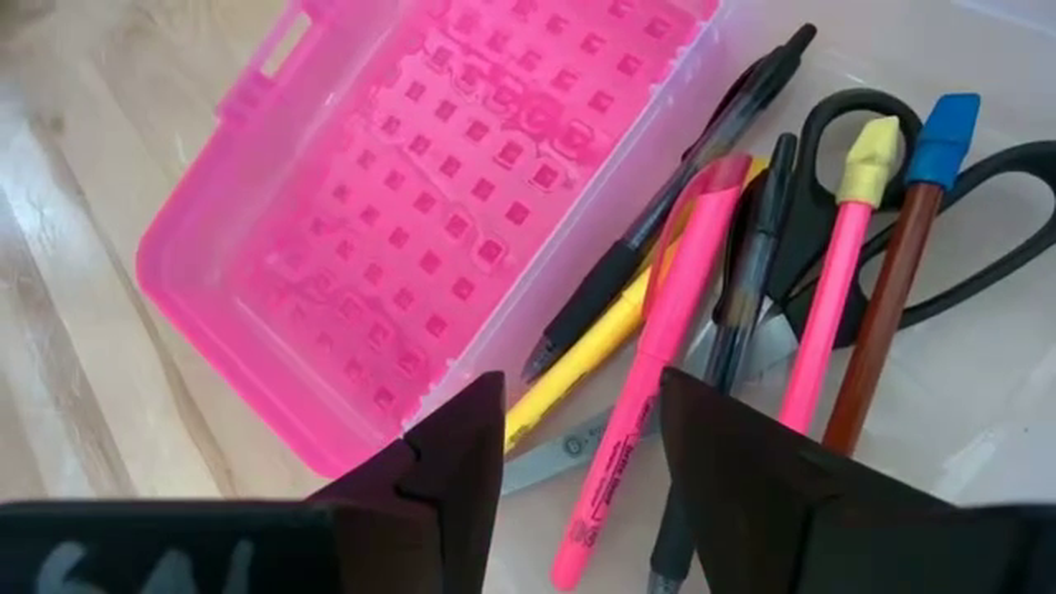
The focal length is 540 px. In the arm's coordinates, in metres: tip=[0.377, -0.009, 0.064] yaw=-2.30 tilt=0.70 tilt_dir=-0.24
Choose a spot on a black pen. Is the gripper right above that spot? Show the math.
Black pen: pixel (761, 83)
Going straight down, the gripper lands at: (625, 401)
Error right in the picture ≈ 0.044 m
Error up in the picture ≈ 0.095 m
Picture right, in the arm's axes = (cos(yaw), sin(yaw)) = (cos(-2.30), sin(-2.30)) = (-0.666, -0.746)
Picture up, in the arm's axes = (-sin(yaw), cos(yaw)) = (0.746, -0.666)
Move = error right × picture right + error up × picture up = 0.044 × (-0.666, -0.746) + 0.095 × (0.746, -0.666) = (0.042, -0.096) m
Goal = tip + move = (0.377, -0.009) + (0.042, -0.096) = (0.419, -0.105) m
Length of the move = √(0.042² + (-0.096)²) = 0.105 m
Lined up (within 0.02 m)? 0.105 ≥ 0.02, so no
